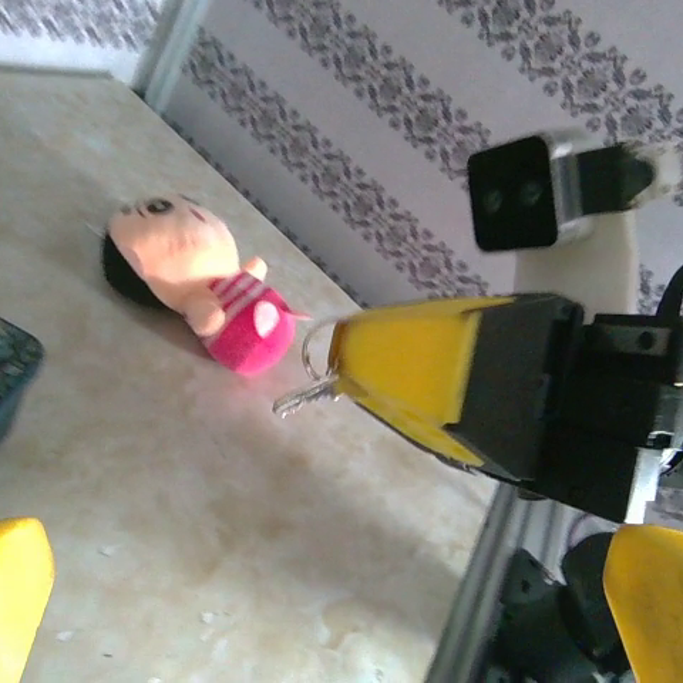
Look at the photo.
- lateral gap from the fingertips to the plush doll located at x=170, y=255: 122 millimetres left.
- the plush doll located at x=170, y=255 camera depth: 433 millimetres.
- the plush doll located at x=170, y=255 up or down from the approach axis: Down.
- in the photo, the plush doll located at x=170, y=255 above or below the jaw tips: Above.
